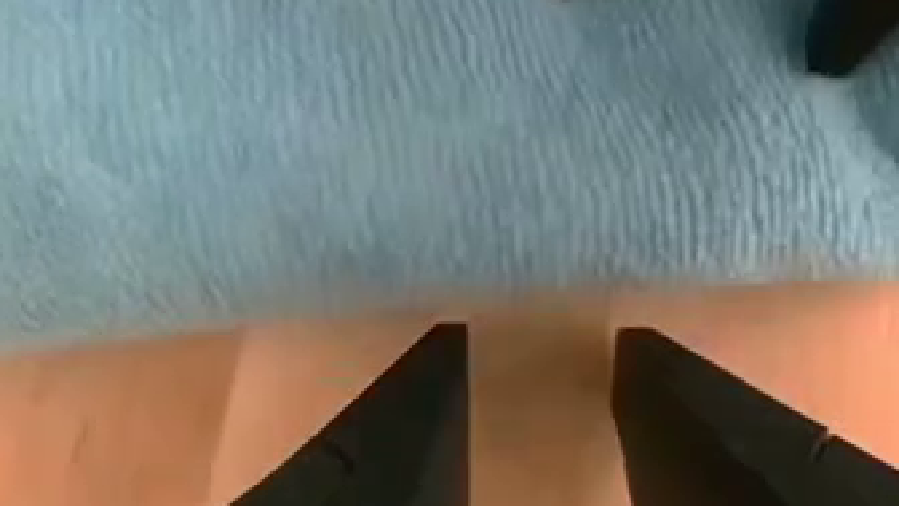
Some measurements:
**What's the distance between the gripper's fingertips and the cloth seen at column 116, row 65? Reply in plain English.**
Distance from the claw tips to the cloth is estimated at 65mm.

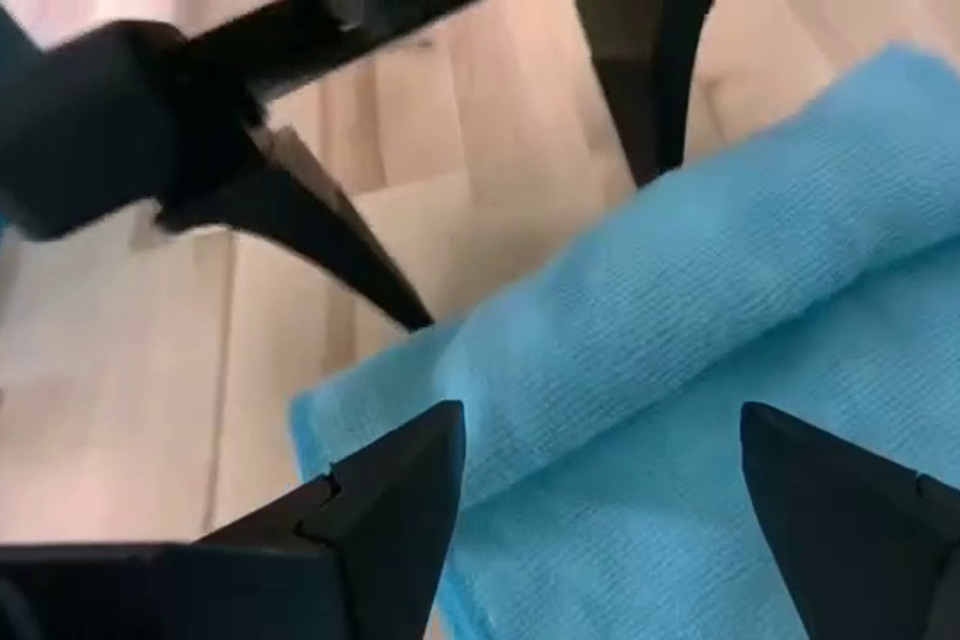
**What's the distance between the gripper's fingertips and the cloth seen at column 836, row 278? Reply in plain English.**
Distance from the claw tips to the cloth seen at column 836, row 278 is estimated at 79mm.

